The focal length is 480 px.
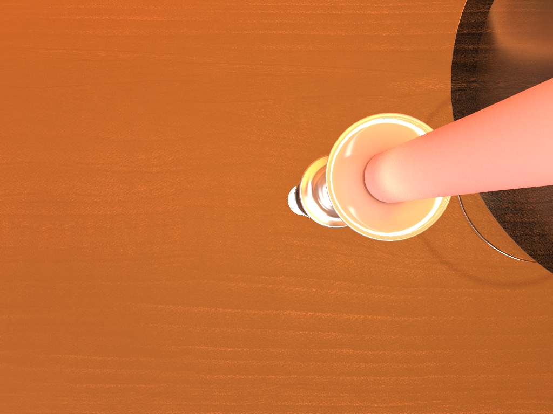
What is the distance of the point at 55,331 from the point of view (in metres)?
0.28

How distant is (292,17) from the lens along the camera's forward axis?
0.92ft

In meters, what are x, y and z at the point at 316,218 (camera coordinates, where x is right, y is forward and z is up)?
(0.02, 0.28, -0.01)

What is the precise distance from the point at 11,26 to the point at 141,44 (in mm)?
77

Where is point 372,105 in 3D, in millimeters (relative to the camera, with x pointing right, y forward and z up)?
(56, 282, 60)

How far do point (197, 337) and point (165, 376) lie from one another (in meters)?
0.03

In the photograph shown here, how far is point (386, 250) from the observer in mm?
282

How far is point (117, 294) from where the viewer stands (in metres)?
0.28

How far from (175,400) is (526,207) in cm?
24

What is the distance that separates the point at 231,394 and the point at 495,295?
166mm

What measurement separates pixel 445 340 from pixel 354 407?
2.6 inches

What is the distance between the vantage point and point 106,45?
0.92ft

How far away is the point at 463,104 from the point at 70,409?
29cm

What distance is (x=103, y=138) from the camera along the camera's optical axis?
281 mm

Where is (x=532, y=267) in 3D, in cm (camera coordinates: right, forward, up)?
(15, 28, -4)

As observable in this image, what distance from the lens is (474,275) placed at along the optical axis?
11.1 inches

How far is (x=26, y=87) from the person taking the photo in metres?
0.28

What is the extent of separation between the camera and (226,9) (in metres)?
0.28
